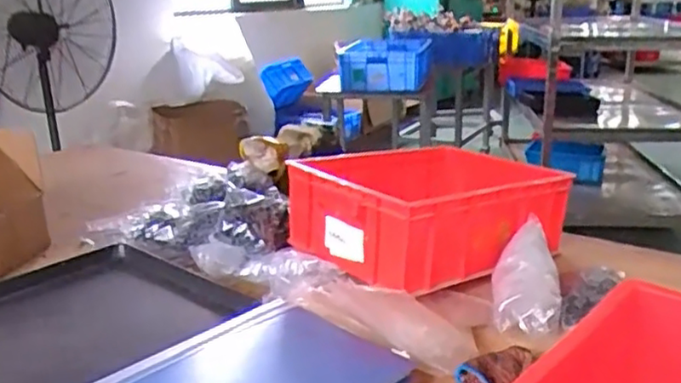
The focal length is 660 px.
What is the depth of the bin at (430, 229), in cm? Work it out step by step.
Endpoints: (290, 231), (566, 208)
Physical span ~ 46.0 cm
Span in the image = sqrt((566 - 290)**2 + (231 - 208)**2) = 277 px
Depth = focal length * physical span / span in the image = 660 * 46.0 / 277 = 109.6 cm
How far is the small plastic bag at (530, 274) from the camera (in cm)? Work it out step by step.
Endpoints: (530, 214), (536, 335)
Physical span ~ 16.7 cm
Span in the image = sqrt((536 - 530)**2 + (335 - 214)**2) = 121 px
Depth = focal length * physical span / span in the image = 660 * 16.7 / 121 = 91.1 cm
